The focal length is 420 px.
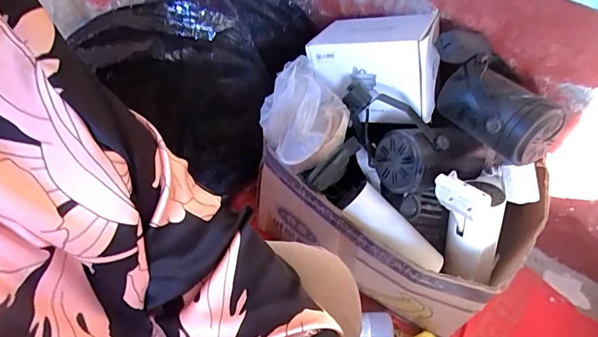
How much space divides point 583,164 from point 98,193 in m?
0.766

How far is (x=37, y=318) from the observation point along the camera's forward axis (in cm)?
21.5

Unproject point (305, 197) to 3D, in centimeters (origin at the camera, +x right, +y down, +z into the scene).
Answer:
(1.1, 4.7, 68.5)

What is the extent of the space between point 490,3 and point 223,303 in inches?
22.79

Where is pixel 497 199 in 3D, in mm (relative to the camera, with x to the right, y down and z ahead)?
(293, 46, 617)

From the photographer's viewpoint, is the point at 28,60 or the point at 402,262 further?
the point at 402,262

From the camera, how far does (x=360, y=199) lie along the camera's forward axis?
65.2 cm

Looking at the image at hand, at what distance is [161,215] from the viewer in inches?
10.39

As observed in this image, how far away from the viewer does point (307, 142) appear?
23.72 inches

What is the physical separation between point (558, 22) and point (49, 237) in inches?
25.97

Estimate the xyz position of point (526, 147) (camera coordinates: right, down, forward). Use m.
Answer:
(0.320, -0.030, 0.588)

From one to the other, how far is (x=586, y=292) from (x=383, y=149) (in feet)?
1.972

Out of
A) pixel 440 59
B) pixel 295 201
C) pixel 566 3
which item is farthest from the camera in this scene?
pixel 295 201

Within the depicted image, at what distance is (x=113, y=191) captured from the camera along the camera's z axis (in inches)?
8.54

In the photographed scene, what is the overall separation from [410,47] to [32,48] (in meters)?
0.540

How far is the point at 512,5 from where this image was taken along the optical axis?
1.973 ft

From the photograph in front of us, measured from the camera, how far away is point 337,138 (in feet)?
2.030

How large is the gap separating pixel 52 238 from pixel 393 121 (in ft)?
1.916

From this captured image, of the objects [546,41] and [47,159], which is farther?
[546,41]

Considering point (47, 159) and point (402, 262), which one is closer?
point (47, 159)

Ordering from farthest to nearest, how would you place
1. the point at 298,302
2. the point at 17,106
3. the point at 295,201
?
the point at 295,201
the point at 298,302
the point at 17,106

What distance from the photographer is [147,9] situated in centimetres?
75.1

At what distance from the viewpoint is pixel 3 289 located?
0.646 feet
